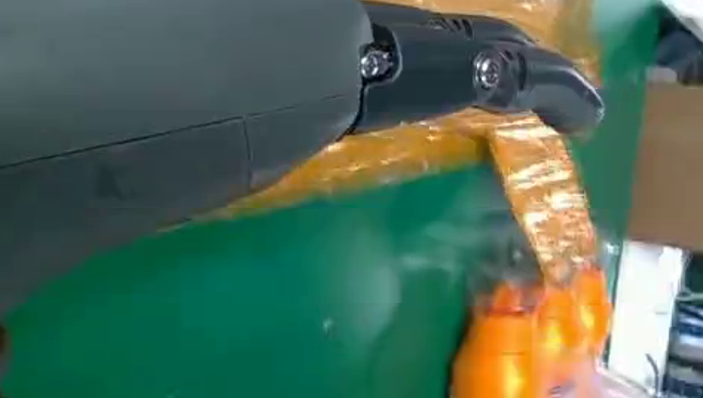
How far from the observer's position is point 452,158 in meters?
0.464

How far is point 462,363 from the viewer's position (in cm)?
49.2

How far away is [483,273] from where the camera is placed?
0.509 metres

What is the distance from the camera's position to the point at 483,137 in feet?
1.569

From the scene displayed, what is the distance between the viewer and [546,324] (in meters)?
0.554

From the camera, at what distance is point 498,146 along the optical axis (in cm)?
46.9

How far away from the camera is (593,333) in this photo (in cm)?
61.2
